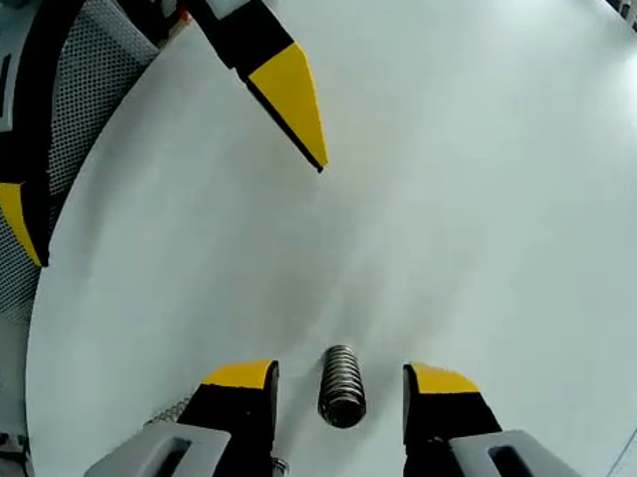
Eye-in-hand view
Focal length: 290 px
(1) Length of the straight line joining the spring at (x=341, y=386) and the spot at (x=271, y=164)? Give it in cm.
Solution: 11.5 cm
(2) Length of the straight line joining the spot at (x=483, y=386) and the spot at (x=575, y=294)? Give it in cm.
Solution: 9.1 cm
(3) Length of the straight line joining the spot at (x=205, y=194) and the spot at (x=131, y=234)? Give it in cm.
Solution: 5.6 cm
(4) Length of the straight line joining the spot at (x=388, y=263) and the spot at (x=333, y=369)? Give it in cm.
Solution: 6.2 cm
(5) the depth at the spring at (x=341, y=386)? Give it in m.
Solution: 0.092 m
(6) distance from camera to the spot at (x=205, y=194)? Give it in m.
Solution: 0.153 m
